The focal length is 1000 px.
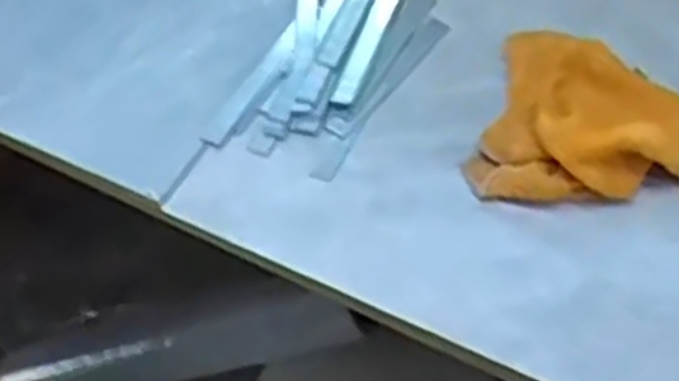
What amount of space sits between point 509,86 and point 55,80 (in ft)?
0.921

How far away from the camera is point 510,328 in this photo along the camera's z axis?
0.515m

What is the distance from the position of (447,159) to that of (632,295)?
0.129 meters

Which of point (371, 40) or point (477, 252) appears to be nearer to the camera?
point (477, 252)

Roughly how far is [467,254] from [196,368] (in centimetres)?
63.3

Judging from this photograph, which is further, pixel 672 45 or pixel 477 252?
pixel 672 45

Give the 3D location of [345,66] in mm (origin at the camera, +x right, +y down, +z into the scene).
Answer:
(4, -76, 610)

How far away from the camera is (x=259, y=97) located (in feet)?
1.987

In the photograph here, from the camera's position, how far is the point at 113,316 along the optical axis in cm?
113.9

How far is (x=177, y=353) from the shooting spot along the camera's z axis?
1112 mm

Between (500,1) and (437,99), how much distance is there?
0.092m

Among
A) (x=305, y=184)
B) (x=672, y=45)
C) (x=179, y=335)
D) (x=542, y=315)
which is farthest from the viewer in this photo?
(x=179, y=335)

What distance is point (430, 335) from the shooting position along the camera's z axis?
0.523 metres

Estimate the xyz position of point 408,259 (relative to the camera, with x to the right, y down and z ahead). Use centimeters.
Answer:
(3.7, 3.7, 54.1)

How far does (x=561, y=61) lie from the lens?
0.597 meters

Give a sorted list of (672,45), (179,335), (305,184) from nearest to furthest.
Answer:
(305,184), (672,45), (179,335)

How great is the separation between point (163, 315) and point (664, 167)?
0.693 meters

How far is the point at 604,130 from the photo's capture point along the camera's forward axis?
0.554 m

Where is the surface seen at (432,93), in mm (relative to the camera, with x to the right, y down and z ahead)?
(58, -60, 621)

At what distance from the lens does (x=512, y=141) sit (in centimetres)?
57.3

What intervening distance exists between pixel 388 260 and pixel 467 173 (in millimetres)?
73

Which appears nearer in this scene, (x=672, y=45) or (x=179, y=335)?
(x=672, y=45)

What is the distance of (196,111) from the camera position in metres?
0.603
